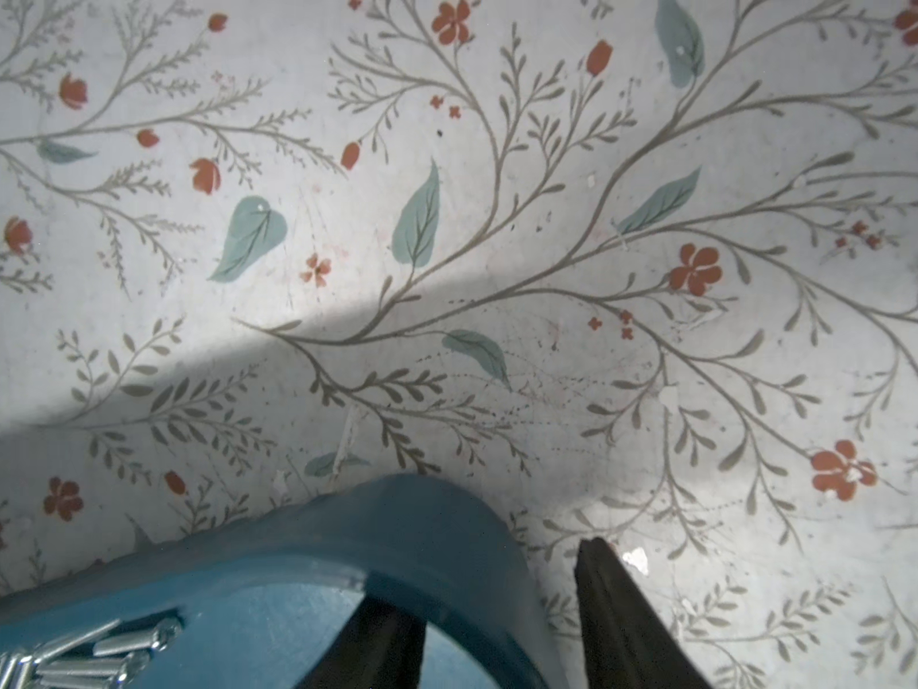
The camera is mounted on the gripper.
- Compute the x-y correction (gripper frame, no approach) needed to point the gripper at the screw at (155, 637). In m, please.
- It's 0.133 m left and 0.070 m down in the gripper's frame.
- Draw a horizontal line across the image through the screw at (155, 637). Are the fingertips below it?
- No.
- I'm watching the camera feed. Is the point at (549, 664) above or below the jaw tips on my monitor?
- In the picture, the point at (549, 664) is below the jaw tips.
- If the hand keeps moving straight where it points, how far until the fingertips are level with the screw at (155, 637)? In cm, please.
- Around 1.9 cm to go.
